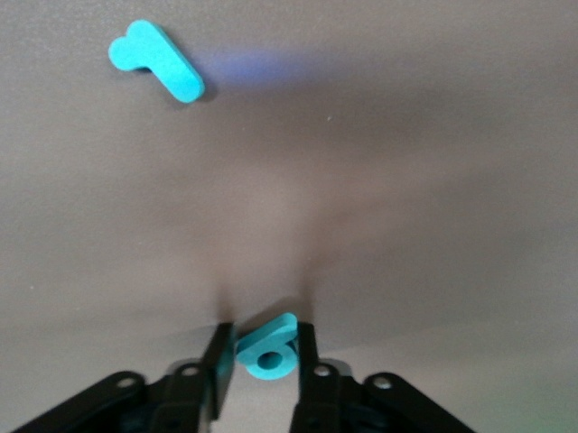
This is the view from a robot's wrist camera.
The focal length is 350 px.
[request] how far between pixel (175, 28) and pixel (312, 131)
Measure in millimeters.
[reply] Approximately 53 mm
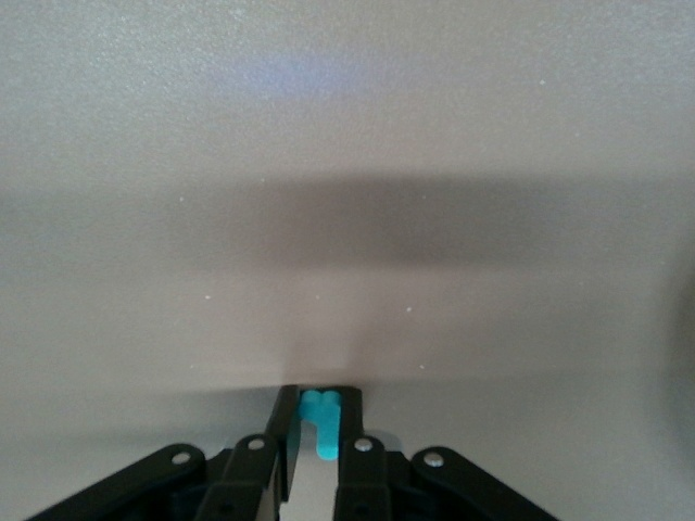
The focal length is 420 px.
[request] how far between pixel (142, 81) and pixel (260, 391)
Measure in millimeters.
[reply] Approximately 111 mm
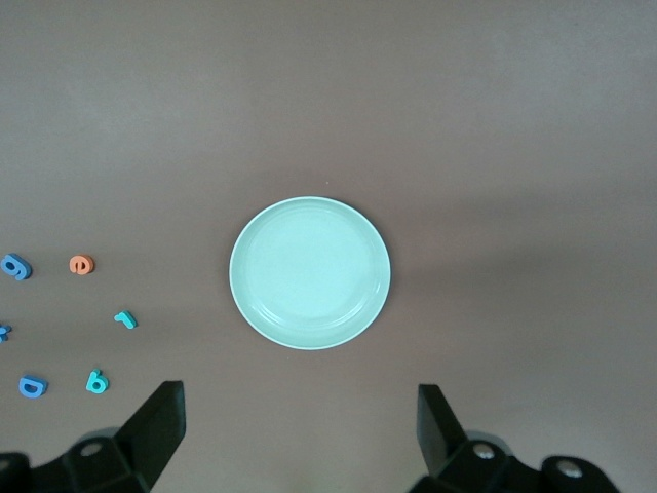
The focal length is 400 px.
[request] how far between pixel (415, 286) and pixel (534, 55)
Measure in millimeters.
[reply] Approximately 304 mm
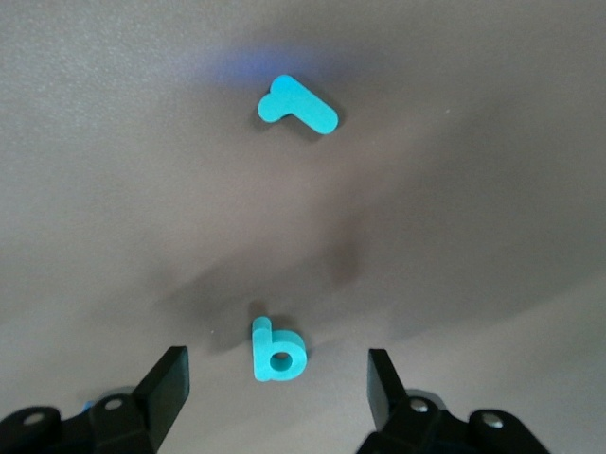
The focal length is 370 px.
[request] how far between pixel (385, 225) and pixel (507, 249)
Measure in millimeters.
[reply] Approximately 58 mm
